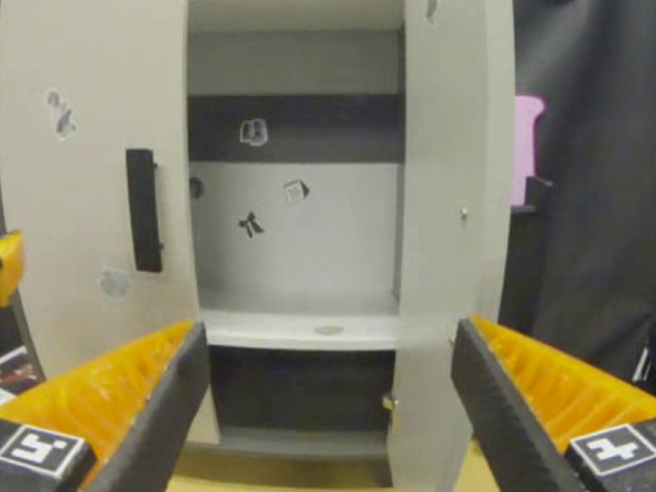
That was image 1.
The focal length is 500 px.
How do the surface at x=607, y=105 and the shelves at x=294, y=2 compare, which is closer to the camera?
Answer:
shelves at x=294, y=2
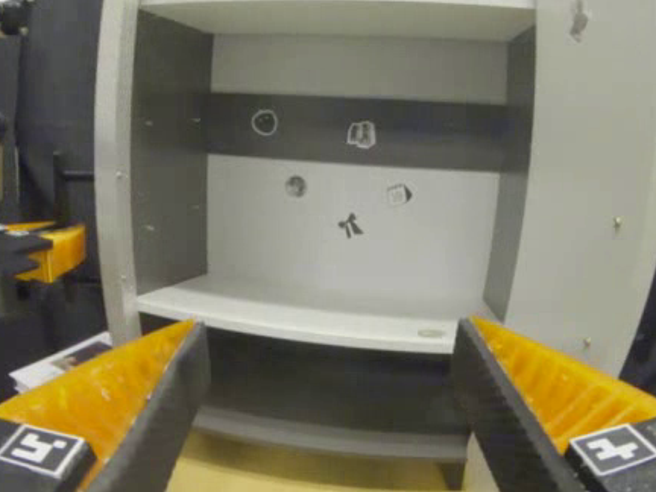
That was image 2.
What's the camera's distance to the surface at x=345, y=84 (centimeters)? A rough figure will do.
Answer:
83
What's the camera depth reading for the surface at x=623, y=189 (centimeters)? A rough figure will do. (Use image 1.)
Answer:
105
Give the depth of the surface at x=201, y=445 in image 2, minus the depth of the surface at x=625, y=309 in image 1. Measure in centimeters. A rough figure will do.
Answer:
-35
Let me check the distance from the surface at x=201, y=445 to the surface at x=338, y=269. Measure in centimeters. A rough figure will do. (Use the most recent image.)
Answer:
47
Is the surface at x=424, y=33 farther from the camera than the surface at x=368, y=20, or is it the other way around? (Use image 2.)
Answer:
surface at x=424, y=33
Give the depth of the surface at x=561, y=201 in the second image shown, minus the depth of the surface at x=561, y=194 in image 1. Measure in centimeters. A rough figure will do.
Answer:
-66
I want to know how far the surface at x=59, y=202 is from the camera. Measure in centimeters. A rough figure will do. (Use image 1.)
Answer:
51
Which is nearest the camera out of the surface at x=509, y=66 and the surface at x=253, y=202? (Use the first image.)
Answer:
surface at x=509, y=66
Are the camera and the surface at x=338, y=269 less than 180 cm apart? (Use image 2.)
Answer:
Yes.
